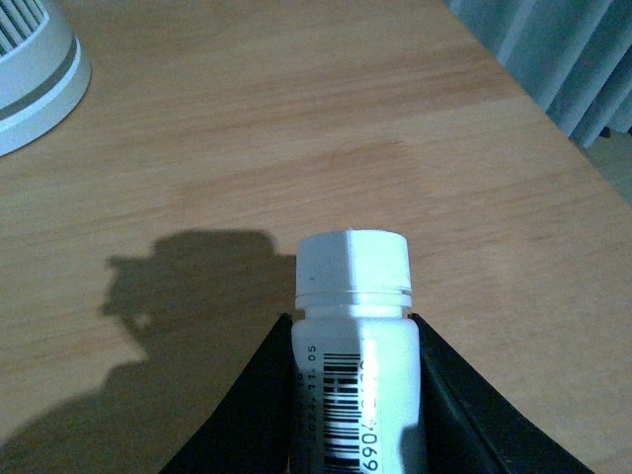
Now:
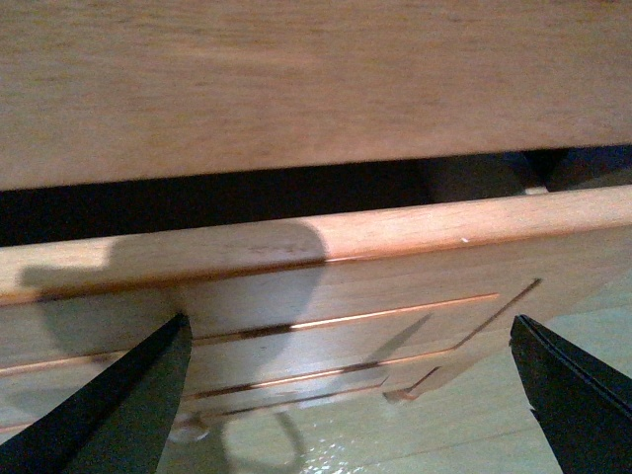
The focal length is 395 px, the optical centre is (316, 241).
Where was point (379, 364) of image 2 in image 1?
out of view
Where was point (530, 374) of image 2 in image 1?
on the gripper
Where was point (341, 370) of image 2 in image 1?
out of view
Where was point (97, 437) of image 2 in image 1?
on the gripper
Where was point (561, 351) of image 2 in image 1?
on the gripper
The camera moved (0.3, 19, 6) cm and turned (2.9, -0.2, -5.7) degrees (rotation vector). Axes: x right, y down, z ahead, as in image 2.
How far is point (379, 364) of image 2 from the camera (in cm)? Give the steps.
In image 1: out of view, so can't triangulate
Depth ≈ 18.1 cm
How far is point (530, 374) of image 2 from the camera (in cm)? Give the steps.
In image 1: it moves with the camera, so can't triangulate
Depth ≈ 9.3 cm
